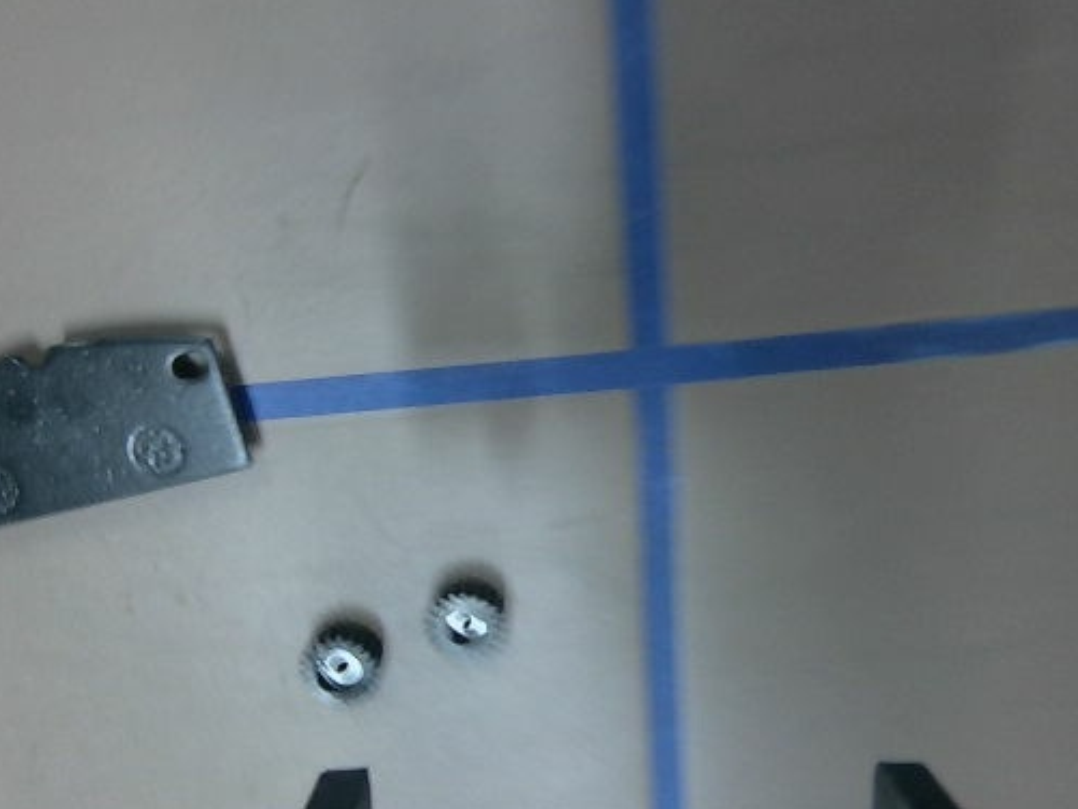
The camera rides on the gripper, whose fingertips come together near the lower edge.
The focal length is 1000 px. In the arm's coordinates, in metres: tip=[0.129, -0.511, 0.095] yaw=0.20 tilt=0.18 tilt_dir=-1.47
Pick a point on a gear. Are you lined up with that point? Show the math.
Gear: at (465, 612)
Where the gripper would land: (595, 543)
Gap right in the picture ≈ -0.035 m
Gap up in the picture ≈ -0.021 m
Picture right, in the arm's axes = (cos(yaw), sin(yaw)) = (cos(0.20), sin(0.20)) = (0.980, 0.199)
Picture up, in the arm's axes = (-sin(yaw), cos(yaw)) = (-0.199, 0.980)
Move = gap right × picture right + gap up × picture up = -0.035 × (0.980, 0.199) + (-0.021) × (-0.199, 0.980) = (-0.030, -0.028) m
Target = tip + move = (0.129, -0.511) + (-0.030, -0.028) = (0.099, -0.539) m
Length of the move = √((-0.030)² + (-0.028)²) = 0.041 m
Lined up (within 0.02 m)? 0.041 ≥ 0.02, so no
